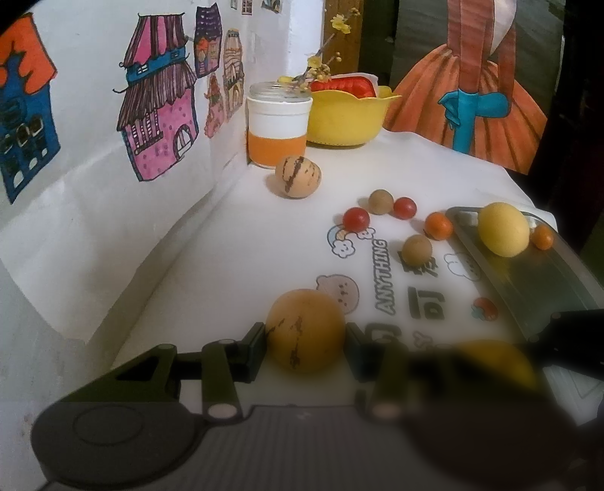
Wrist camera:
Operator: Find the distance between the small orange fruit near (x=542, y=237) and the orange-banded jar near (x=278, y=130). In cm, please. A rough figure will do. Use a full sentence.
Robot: The small orange fruit near (x=542, y=237) and the orange-banded jar near (x=278, y=130) sit about 36 cm from each other.
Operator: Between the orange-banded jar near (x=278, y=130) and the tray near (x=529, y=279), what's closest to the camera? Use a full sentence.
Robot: Of the orange-banded jar near (x=278, y=130) and the tray near (x=529, y=279), the shallower in depth is the tray.
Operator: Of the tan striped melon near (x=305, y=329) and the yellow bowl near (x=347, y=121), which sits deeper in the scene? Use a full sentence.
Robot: Of the tan striped melon near (x=305, y=329) and the yellow bowl near (x=347, y=121), the one with the larger depth is the yellow bowl.
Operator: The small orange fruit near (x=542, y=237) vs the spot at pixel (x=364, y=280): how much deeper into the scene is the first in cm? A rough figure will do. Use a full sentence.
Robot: Relative to the camera, the small orange fruit near (x=542, y=237) is deeper than the spot at pixel (x=364, y=280) by 4 cm.
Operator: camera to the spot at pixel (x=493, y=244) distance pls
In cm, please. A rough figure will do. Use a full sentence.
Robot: The distance from the camera to the spot at pixel (x=493, y=244) is 23 cm.
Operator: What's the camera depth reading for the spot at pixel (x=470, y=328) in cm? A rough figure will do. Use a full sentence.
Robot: Looking through the camera, the spot at pixel (x=470, y=328) is about 18 cm away.
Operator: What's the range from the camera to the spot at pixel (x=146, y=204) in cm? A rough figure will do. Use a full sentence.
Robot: The picture puts the spot at pixel (x=146, y=204) at a depth of 16 cm.
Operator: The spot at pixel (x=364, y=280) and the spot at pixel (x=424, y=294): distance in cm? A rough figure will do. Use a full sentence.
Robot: Measured point to point, the spot at pixel (x=364, y=280) and the spot at pixel (x=424, y=294) are 5 cm apart.
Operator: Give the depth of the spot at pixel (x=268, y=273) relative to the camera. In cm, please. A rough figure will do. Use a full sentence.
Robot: In this image, the depth of the spot at pixel (x=268, y=273) is roughly 21 cm.
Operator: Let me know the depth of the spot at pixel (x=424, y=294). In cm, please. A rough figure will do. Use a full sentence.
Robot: The spot at pixel (x=424, y=294) is at a depth of 21 cm.
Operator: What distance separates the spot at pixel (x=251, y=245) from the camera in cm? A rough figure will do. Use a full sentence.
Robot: From the viewpoint of this photo, the spot at pixel (x=251, y=245) is 24 cm away.
